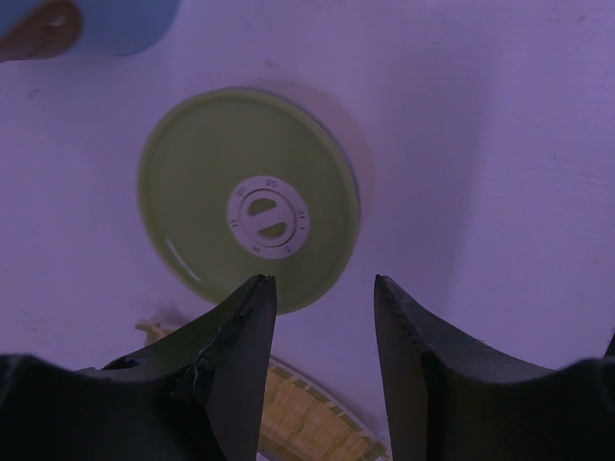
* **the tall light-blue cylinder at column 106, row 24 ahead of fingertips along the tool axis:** 5.2 inches.
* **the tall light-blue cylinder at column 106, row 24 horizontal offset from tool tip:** Left: 4.3 inches.
